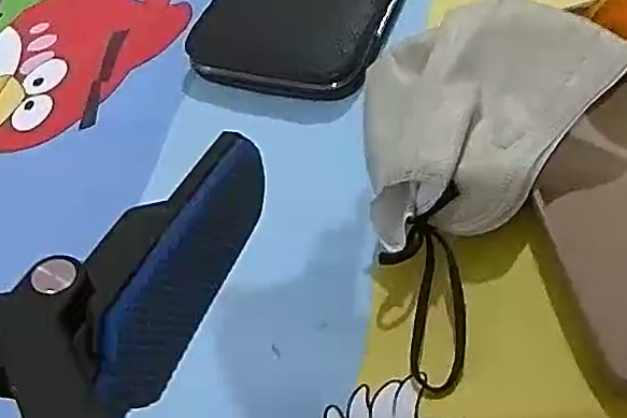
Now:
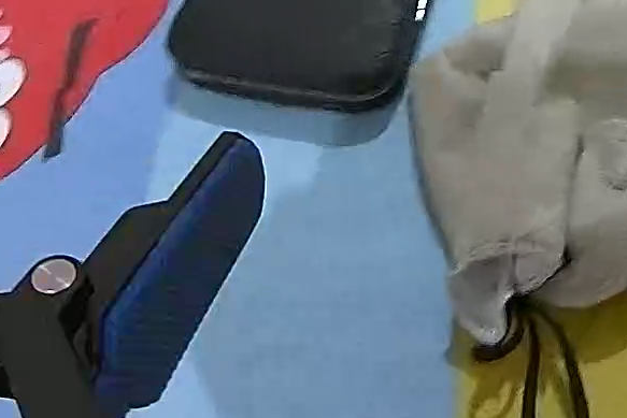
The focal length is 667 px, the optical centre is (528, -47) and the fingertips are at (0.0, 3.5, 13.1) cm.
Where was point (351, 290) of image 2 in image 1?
[304, 220]
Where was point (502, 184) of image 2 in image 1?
[413, 136]
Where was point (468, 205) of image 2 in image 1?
[389, 153]
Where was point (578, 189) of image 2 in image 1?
[470, 145]
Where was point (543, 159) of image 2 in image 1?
[443, 118]
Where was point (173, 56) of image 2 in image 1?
[190, 56]
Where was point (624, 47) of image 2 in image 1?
[516, 46]
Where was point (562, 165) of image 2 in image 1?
[458, 124]
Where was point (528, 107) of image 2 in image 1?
[440, 85]
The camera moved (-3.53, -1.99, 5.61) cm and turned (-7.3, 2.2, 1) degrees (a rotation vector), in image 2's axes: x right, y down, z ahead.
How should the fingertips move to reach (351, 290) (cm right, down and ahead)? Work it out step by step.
Same point in image 1: (304, 220)
Lens distortion: large, but it mostly cancels out here
Corrected for the turn = (304, 220) rotated by (7.3, -2.2, -1) degrees = (289, 132)
Shift in y = 132 - 290 = -158 px
Pixels from centre = 132 - (-47) = 179 px
Depth = (focal length * move down - pixels from centre * move ahead) / shift = (667 * (-1.99) - 179 * 5.61) / (-158) = (-1327.33 - 1004.19) / (-158) = -2331.52 / (-158) = 14.8 cm
Right of the camera: about -4.5 cm
Down from the camera: about 8.6 cm
Offset = (right, down, depth) - fingertips = (-4.5, 8.6, 14.8) - (0.0, 3.5, 13.1) = (-4.5, 5.1, 1.7) cm
Between the fingers? no
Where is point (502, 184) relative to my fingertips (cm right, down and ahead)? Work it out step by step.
Same point in image 1: (413, 136)
Lens distortion: small
Corrected for the turn = (413, 136) rotated by (7.3, -2.2, -1) degrees = (392, 50)
Shift in y = 50 - 184 = -134 px
Pixels from centre = 50 - (-47) = 97 px
Depth = (focal length * move down - pixels from centre * move ahead) / shift = (667 * (-1.99) - 97 * 5.61) / (-134) = (-1327.33 - 544.17) / (-134) = -1871.5 / (-134) = 14.0 cm
Right of the camera: about -0.6 cm
Down from the camera: about 5.1 cm
Offset = (right, down, depth) - fingertips = (-0.6, 5.1, 14.0) - (0.0, 3.5, 13.1) = (-0.6, 1.6, 0.9) cm
Between the fingers? maybe
